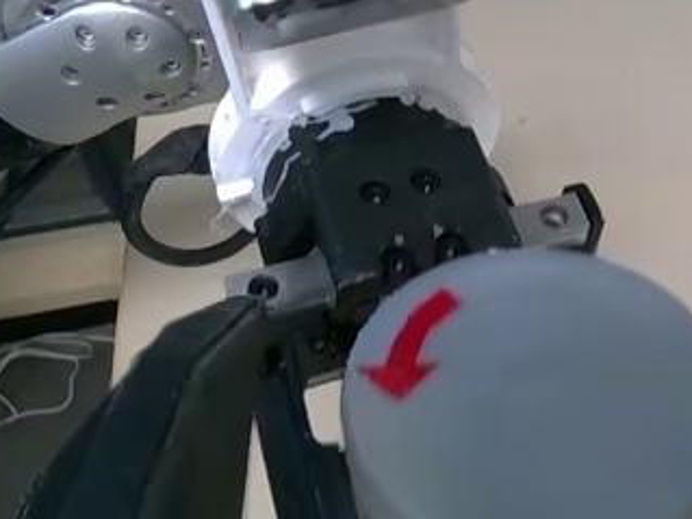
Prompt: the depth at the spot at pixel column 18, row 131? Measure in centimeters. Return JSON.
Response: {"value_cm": 30.4}

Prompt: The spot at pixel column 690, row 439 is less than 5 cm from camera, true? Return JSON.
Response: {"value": false}

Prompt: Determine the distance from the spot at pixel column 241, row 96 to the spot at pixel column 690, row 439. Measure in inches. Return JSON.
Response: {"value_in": 5.4}

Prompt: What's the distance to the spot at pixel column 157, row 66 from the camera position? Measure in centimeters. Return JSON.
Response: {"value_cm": 28.1}

